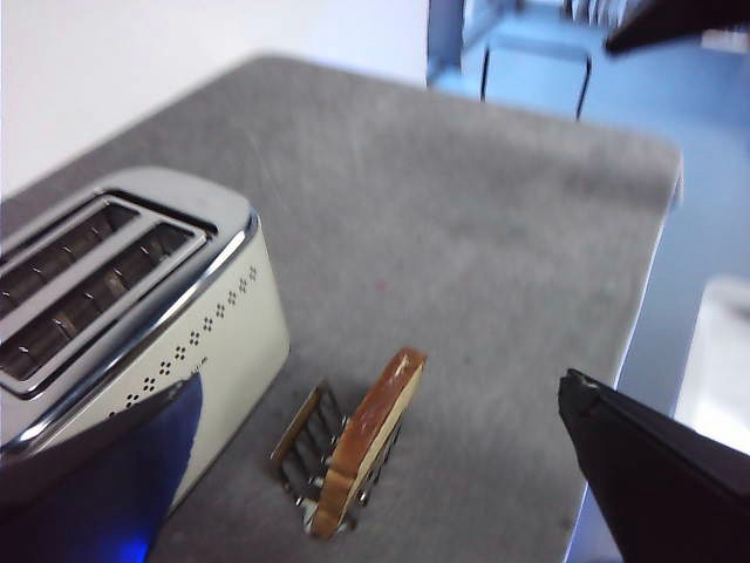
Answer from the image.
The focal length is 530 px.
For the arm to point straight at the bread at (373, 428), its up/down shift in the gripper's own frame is 4.5 inches down.
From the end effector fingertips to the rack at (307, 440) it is 13.7 inches.
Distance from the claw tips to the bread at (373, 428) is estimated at 7.2 inches.
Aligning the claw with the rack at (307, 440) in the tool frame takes 2.6 inches to the left and 8.5 inches down.
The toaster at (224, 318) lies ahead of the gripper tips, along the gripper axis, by 9.1 inches.
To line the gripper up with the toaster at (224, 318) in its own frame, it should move 4.5 inches to the left and 3.3 inches down.
